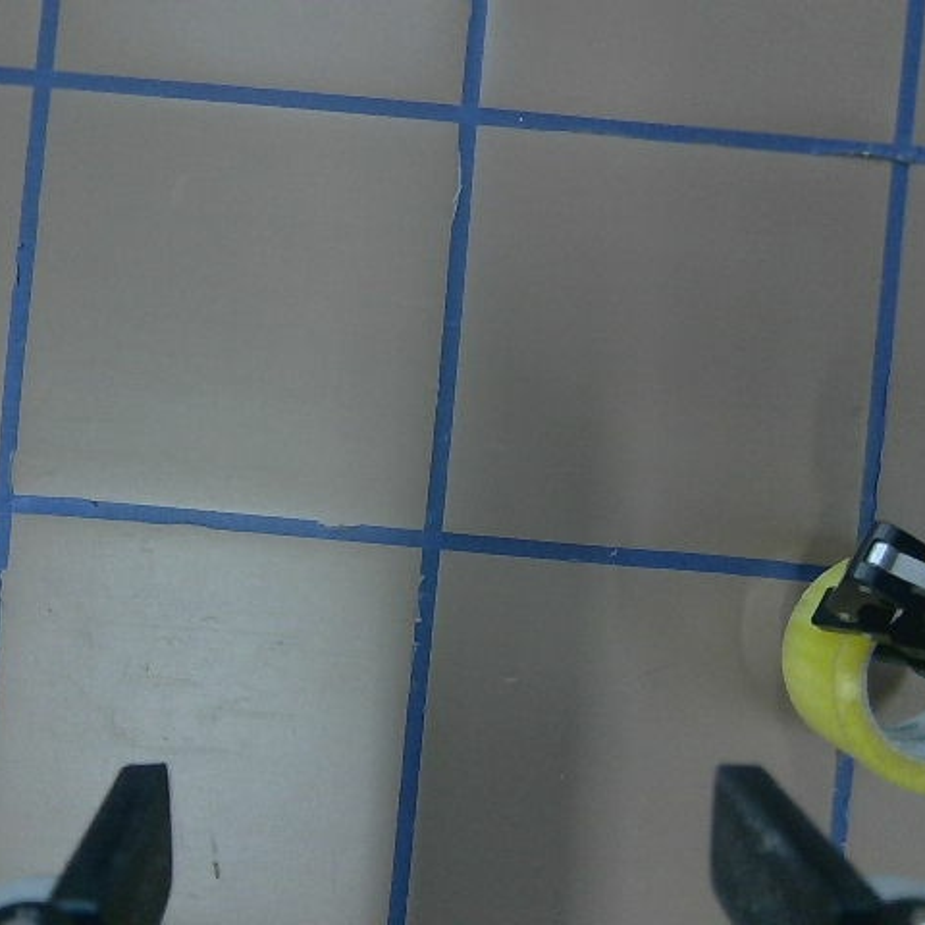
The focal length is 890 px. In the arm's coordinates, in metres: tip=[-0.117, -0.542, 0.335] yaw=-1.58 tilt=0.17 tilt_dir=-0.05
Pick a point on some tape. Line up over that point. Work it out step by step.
Tape: pixel (924, 752)
Going straight down, the gripper lands at: (389, 601)
Offset right in the image ≈ 0.251 m
Offset up in the image ≈ -0.069 m
Image right, in the arm's axes = (cos(yaw), sin(yaw)) = (cos(-1.58), sin(-1.58)) = (-0.009, -1.000)
Image up, in the arm's axes = (-sin(yaw), cos(yaw)) = (1.000, -0.009)
Move = offset right × image right + offset up × image up = 0.251 × (-0.009, -1.000) + (-0.069) × (1.000, -0.009) = (-0.071, -0.250) m
Goal = tip + move = (-0.117, -0.542) + (-0.071, -0.250) = (-0.188, -0.792) m
Length of the move = √((-0.071)² + (-0.250)²) = 0.260 m
Lined up before moving (within 0.02 m)? 0.260 ≥ 0.02, so no
